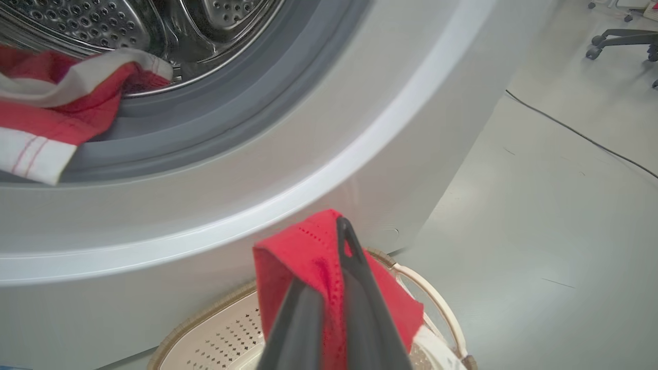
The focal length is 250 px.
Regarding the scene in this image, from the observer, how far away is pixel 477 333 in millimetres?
396

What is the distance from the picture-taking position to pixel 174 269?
0.159m

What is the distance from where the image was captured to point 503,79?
0.638ft

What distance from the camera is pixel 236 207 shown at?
0.173 metres

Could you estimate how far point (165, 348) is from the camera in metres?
0.197

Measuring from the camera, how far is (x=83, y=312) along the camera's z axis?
0.151 m

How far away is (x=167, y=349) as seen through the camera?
0.197 m

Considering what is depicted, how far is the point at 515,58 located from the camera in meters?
0.184

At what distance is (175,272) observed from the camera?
161mm
